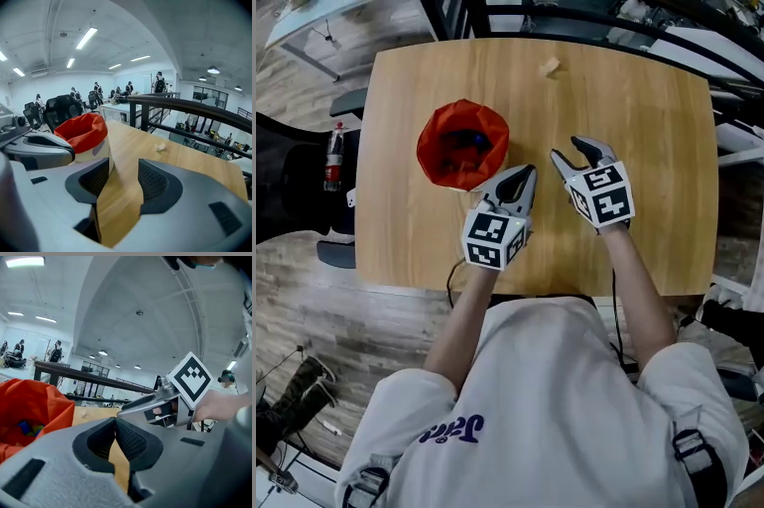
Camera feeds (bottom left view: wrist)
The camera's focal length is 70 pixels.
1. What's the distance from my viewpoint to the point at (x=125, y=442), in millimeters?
Roughly 77 millimeters.
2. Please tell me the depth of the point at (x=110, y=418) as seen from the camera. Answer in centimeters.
Somewhere near 10.0 centimeters.
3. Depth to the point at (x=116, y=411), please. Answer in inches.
The depth is 25.7 inches.
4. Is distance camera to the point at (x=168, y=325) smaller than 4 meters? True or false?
True
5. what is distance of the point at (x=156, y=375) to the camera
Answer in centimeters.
About 600.5 centimeters.
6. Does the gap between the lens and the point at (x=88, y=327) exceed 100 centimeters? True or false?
True
